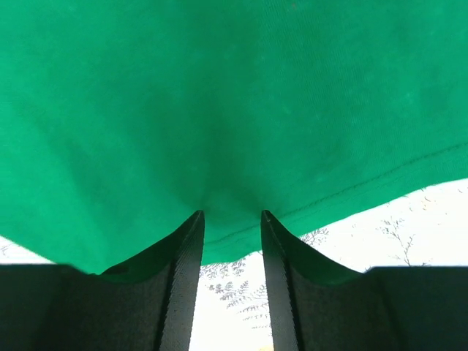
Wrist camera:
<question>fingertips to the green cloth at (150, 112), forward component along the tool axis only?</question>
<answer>Around 1.6 centimeters.</answer>
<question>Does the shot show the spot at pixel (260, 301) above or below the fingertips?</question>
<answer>Below.</answer>
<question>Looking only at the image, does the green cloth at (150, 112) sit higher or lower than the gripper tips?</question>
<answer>Higher.</answer>
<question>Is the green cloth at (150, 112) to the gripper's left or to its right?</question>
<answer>Left.</answer>
